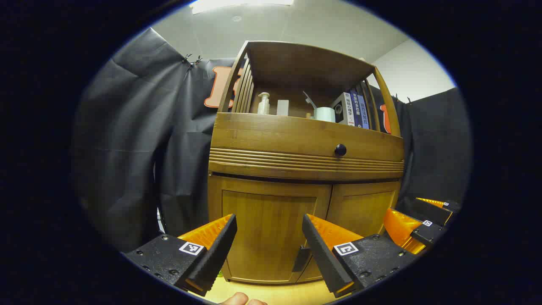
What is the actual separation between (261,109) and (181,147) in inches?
18.02

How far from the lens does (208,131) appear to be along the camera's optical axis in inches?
26.25

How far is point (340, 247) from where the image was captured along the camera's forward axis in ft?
0.200

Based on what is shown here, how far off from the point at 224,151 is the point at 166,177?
510 millimetres

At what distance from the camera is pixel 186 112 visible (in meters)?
0.622

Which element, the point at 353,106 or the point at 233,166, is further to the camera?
the point at 353,106

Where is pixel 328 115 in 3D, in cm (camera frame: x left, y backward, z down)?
(-19.6, -41.2, -14.7)

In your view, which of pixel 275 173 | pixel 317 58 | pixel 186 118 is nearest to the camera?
pixel 275 173

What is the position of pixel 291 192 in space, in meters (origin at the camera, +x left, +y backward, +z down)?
(-0.044, -0.261, 0.088)

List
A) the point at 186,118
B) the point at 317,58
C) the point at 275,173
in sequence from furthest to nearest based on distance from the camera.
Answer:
the point at 186,118 → the point at 317,58 → the point at 275,173

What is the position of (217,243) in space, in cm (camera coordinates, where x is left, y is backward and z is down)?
(4.1, -7.7, 7.9)

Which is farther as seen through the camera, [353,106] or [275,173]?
[353,106]

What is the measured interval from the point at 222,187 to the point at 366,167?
0.328m

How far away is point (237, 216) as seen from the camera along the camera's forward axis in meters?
0.259

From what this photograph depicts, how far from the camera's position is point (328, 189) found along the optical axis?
0.862ft

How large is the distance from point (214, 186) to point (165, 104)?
24.48 inches

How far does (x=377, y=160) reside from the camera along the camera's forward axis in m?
0.262

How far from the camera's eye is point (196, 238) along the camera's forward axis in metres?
0.078

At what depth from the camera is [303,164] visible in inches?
10.06

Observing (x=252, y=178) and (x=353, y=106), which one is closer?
(x=252, y=178)

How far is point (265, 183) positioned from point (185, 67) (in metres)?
0.987

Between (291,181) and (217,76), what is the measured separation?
85.2 centimetres

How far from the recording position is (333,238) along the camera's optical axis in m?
0.082
